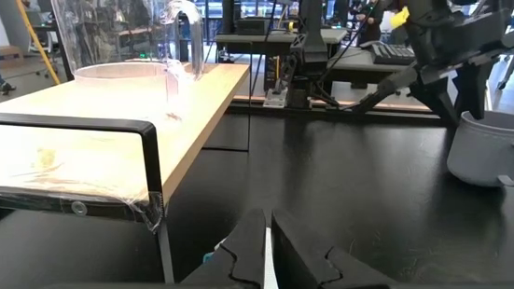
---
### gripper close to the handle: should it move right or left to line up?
right

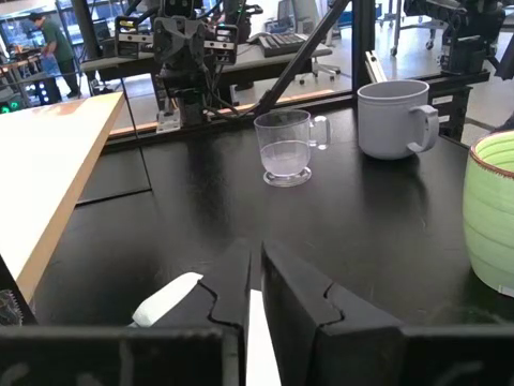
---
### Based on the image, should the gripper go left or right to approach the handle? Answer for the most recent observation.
right

